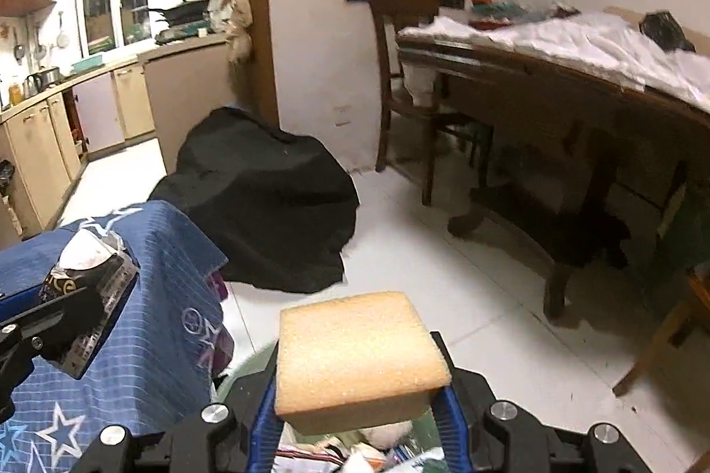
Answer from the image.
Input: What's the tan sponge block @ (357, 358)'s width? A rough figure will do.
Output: 4 centimeters
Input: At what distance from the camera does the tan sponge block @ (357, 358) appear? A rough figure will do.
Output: That's 9 centimeters.
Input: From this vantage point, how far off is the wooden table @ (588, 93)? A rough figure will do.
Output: The camera is 42 centimeters from the wooden table @ (588, 93).
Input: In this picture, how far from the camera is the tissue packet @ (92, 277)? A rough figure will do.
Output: Estimated at 12 centimeters.
